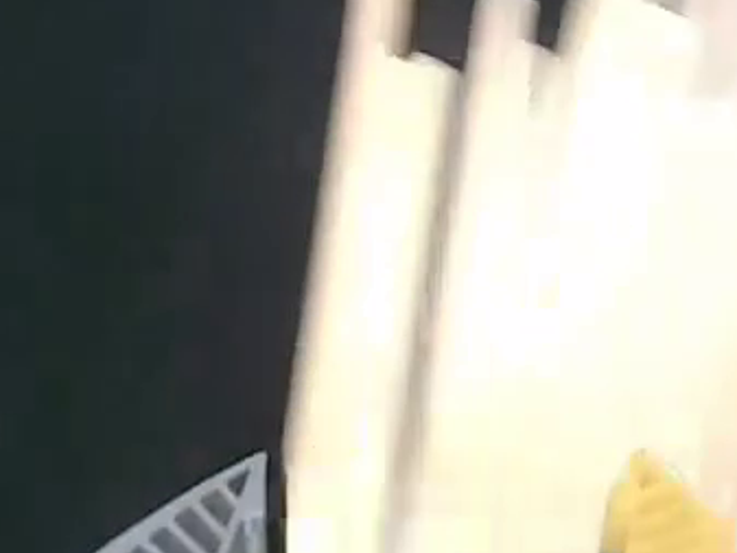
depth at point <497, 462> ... 6.0 in
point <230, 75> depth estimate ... 6.5 in
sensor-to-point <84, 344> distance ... 6.3 in
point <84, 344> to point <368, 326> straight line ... 1.8 in
